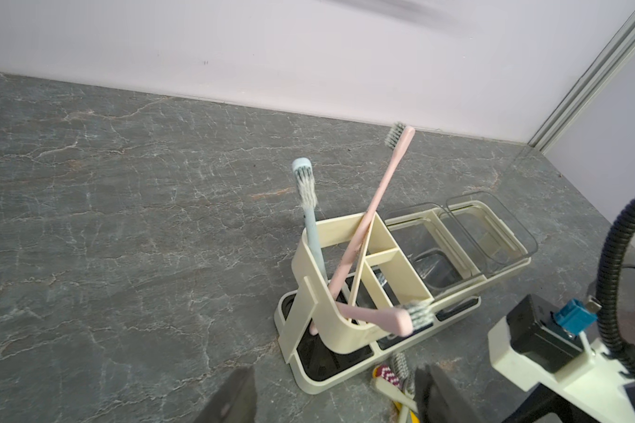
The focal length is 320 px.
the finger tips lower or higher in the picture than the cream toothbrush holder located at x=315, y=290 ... lower
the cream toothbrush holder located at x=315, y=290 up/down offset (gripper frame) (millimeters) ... 53 down
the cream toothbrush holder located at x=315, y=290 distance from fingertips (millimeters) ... 115
